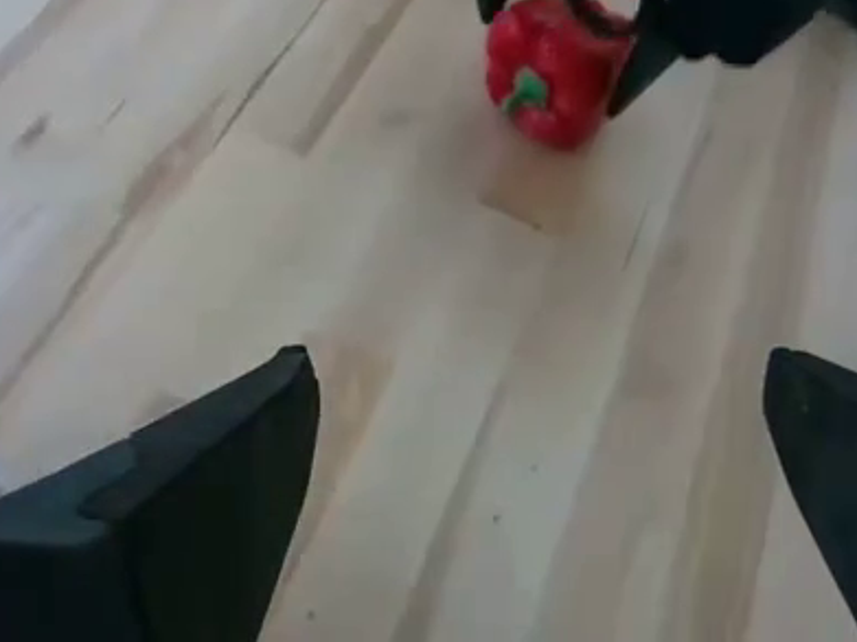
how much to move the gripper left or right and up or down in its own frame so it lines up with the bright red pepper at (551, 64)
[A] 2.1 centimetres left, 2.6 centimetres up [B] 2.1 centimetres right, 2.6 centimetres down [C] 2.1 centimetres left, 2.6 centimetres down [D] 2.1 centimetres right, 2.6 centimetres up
D

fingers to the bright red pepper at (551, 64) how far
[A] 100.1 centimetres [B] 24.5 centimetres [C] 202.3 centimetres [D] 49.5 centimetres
B

